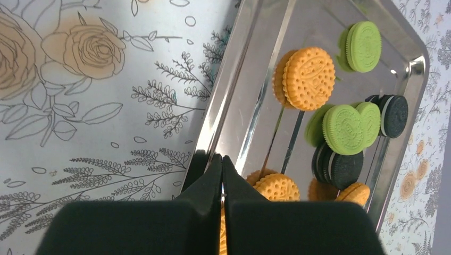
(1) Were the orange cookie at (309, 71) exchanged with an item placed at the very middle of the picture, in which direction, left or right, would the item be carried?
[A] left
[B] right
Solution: [B]
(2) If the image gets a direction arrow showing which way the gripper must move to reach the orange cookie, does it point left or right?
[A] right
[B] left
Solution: [A]
